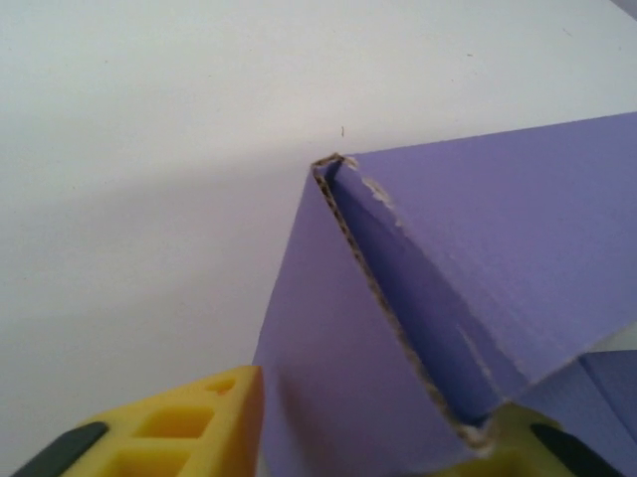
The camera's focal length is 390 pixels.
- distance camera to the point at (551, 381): 170 mm
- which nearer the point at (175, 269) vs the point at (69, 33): The point at (175, 269)
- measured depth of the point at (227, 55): 222 mm
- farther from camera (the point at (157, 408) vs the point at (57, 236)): The point at (57, 236)
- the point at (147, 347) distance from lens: 132 mm
